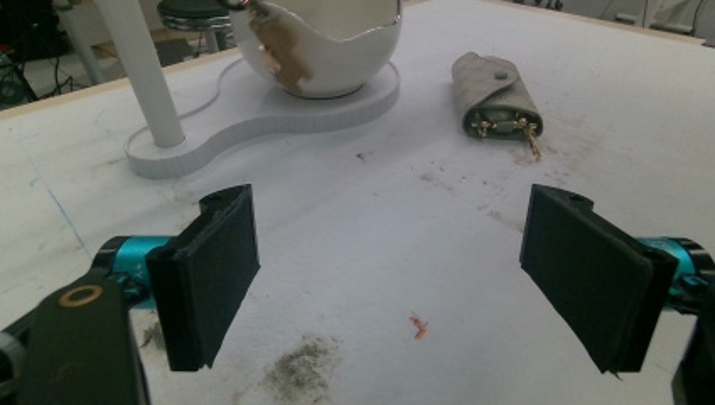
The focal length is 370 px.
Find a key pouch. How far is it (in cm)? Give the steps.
Pixel: (494, 97)
Opposite edges: (453, 88), (538, 111)
Apparent span = √((538 − 453)² + (111 − 88)²) = 88 px
Actual span ≈ 7.2 cm
Distance from the camera = focal length × actual span ÷ apparent span = 370 × 7.2 ÷ 88 = 30.3 cm
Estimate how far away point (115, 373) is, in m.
0.05
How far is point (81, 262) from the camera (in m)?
0.19
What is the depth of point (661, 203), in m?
0.23
